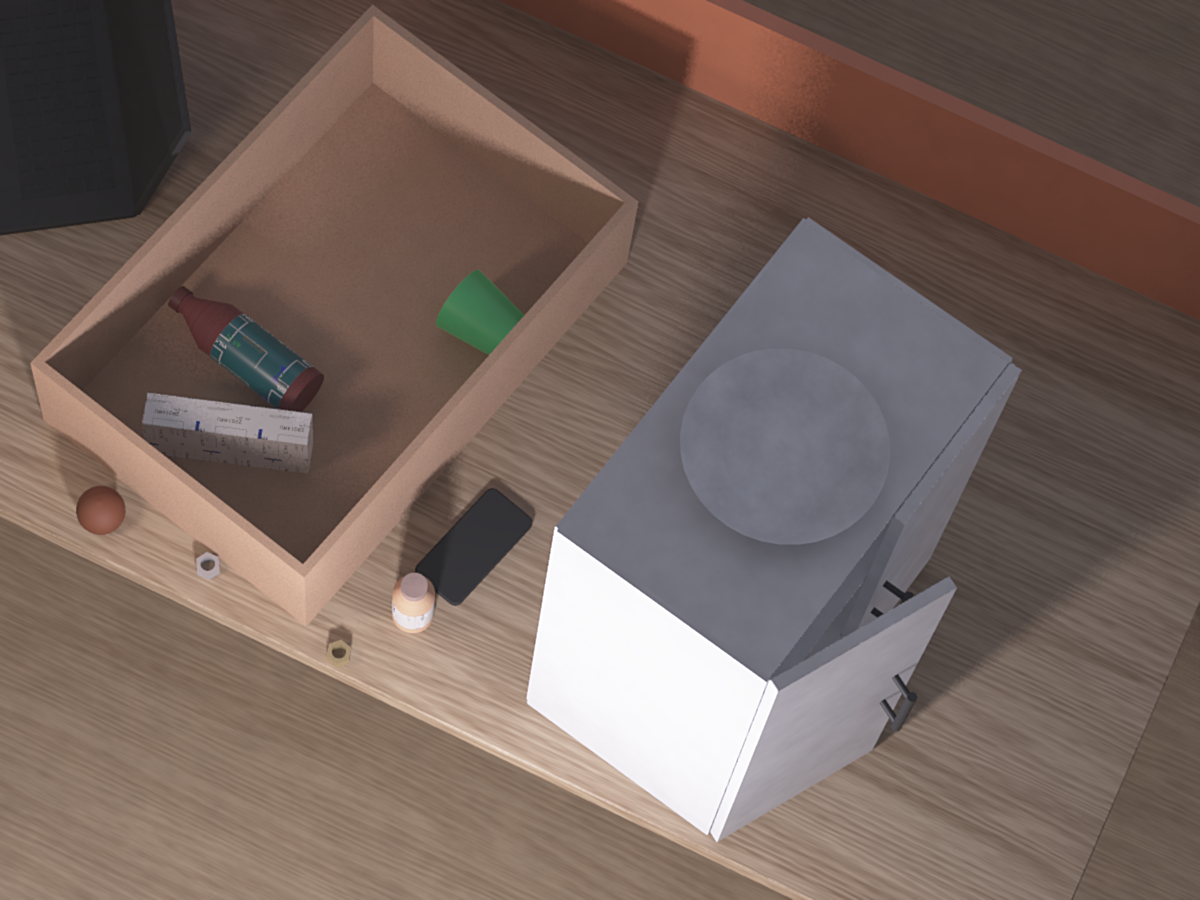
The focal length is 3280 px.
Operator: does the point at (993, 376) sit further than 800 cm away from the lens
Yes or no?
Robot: no
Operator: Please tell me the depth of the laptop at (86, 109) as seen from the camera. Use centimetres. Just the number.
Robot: 397
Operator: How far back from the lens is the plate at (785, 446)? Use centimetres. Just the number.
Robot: 326
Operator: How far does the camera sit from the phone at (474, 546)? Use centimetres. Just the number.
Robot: 381
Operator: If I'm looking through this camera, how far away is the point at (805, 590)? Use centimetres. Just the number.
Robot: 321
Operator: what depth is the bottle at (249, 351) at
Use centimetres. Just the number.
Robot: 381
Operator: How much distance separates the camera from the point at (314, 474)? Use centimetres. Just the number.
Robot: 383
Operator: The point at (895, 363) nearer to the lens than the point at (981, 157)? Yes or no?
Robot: yes
